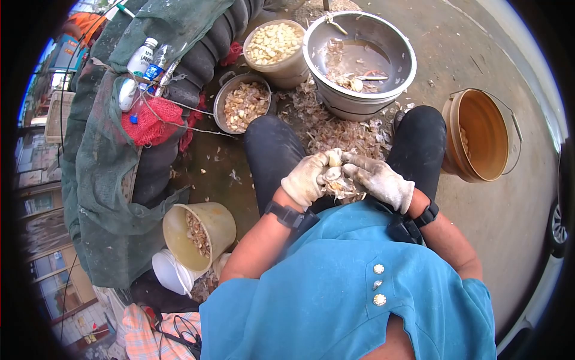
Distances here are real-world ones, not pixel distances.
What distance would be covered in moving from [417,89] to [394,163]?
61.1 centimetres

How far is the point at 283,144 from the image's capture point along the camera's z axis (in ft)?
1.334

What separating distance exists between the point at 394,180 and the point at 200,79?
0.745 meters

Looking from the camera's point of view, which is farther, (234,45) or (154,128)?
(234,45)

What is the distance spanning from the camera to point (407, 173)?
0.337 meters

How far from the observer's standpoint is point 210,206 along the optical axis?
79.9 cm

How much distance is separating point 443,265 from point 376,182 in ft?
0.589

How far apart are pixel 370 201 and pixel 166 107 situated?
1.771ft

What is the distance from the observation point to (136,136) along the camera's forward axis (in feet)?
1.099

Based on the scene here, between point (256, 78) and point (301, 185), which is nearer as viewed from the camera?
point (301, 185)

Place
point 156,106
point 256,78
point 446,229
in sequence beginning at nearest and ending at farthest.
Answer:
1. point 446,229
2. point 156,106
3. point 256,78

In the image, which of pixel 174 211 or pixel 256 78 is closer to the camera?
pixel 256 78

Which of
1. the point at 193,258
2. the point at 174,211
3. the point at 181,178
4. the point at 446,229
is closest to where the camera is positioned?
the point at 446,229

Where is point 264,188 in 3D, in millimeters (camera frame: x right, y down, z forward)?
(-64, 10, 407)

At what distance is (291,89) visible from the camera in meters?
0.788

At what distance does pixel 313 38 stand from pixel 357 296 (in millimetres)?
593

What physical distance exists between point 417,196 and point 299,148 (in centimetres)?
28.6

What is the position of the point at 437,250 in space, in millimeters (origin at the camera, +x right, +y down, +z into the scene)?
(250, 115, 230)

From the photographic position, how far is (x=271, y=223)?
12.74 inches

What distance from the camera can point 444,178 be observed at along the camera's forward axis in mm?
670

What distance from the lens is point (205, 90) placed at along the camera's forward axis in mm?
889

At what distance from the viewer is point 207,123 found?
908 millimetres

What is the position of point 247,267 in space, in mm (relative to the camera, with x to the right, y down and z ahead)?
(-82, 150, 298)
